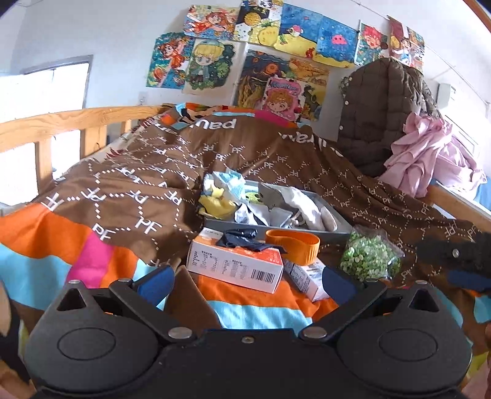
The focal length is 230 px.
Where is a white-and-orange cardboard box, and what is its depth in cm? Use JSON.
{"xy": [239, 266], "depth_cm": 30.3}
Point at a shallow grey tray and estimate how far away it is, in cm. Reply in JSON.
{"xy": [340, 236], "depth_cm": 48.2}
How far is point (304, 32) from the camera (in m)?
1.059
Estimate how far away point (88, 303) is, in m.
0.064
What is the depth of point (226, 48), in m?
1.101
